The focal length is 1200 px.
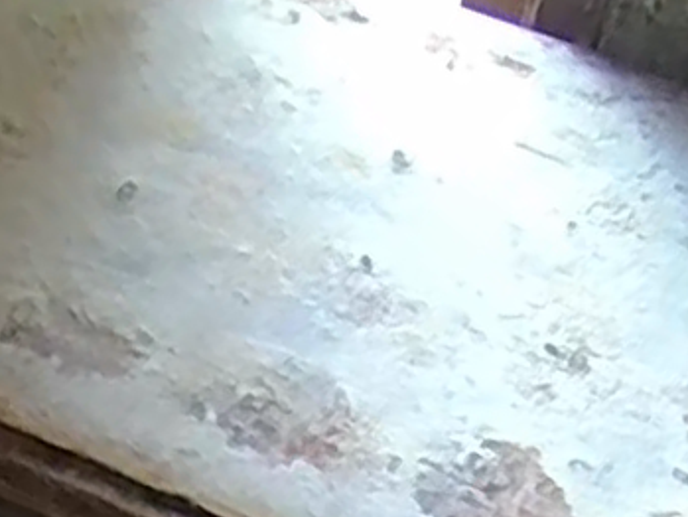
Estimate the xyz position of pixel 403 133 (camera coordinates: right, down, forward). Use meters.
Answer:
(0.034, -0.071, 0.690)

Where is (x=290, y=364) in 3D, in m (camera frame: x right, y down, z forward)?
(-0.025, 0.049, 0.555)

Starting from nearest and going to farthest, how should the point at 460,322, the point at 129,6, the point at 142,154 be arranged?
the point at 460,322 < the point at 142,154 < the point at 129,6

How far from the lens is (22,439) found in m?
0.512

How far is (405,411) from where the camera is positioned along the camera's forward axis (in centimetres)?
54.5

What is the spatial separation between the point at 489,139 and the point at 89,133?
230 millimetres

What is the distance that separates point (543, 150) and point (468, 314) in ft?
0.500

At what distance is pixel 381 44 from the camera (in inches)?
30.51

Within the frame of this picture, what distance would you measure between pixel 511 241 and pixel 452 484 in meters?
0.166

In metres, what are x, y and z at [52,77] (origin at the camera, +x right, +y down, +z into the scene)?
(-0.169, -0.104, 0.693)

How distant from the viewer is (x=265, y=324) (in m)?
0.575

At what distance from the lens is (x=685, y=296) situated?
0.630 meters

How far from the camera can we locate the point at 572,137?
28.15 inches

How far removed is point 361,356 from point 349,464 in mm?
64

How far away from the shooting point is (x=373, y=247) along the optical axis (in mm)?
622

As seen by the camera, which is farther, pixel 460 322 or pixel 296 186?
pixel 296 186

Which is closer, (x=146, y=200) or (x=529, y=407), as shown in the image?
(x=529, y=407)

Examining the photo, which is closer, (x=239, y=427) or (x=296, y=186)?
(x=239, y=427)

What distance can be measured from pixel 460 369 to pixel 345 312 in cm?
6.3

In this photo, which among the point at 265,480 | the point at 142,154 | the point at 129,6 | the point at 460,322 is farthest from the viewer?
the point at 129,6

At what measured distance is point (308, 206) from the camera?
64.4 cm

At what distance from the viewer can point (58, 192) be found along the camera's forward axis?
2.050 feet

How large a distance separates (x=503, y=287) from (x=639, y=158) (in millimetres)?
152
